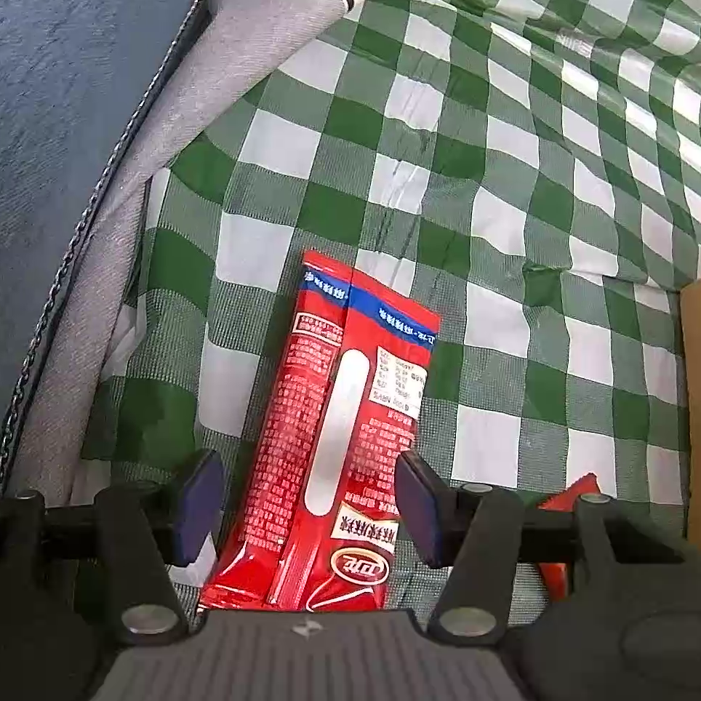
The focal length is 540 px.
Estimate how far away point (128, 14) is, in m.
0.135
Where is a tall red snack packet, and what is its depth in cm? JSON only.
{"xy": [242, 579], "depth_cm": 15.2}
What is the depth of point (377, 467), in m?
0.183
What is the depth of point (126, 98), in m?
0.164
